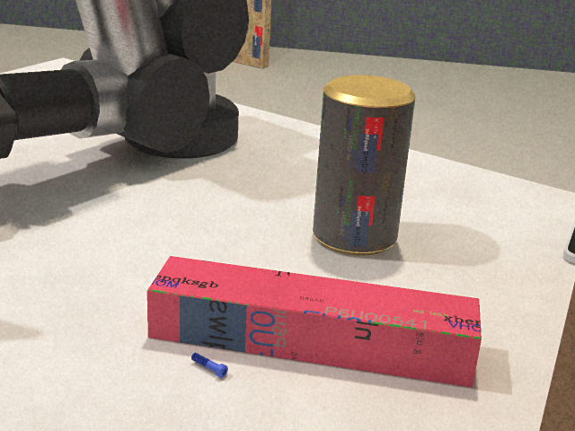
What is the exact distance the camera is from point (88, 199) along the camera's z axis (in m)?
0.680

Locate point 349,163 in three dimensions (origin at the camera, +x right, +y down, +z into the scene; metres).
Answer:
(0.044, -0.037, 0.585)

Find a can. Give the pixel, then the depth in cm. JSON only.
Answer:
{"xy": [362, 163], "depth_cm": 58.2}

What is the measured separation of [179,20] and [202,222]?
185 mm

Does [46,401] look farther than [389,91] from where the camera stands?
No

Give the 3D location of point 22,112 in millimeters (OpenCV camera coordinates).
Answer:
(-205, -79, 634)

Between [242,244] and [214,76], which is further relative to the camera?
[214,76]

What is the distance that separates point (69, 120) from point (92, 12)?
0.092 metres

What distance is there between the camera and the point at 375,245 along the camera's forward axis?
61.2 cm

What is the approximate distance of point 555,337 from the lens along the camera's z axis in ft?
1.747

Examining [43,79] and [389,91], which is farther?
[43,79]

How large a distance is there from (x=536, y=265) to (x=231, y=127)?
31.8 centimetres

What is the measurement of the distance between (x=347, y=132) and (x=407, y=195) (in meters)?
0.166

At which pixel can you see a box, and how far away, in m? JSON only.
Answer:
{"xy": [316, 320], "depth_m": 0.478}

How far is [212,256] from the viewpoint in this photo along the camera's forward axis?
0.604 metres

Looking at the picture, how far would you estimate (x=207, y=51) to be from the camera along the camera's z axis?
2.437 ft

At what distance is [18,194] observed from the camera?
0.682m

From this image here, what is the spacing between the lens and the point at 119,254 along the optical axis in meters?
0.599

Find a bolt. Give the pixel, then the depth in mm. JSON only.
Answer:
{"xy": [210, 365], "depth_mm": 475}

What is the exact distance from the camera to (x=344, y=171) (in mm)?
588
